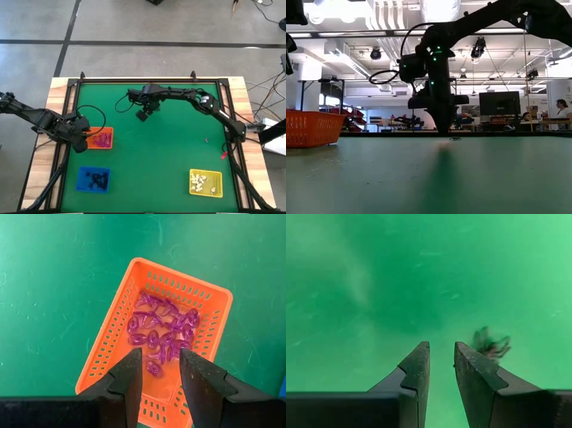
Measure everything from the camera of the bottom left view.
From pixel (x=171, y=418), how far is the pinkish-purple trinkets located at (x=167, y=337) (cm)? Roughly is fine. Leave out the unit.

9

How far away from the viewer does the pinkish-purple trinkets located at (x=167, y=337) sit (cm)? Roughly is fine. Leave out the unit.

24

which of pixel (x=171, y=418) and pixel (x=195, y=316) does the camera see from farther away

pixel (x=195, y=316)

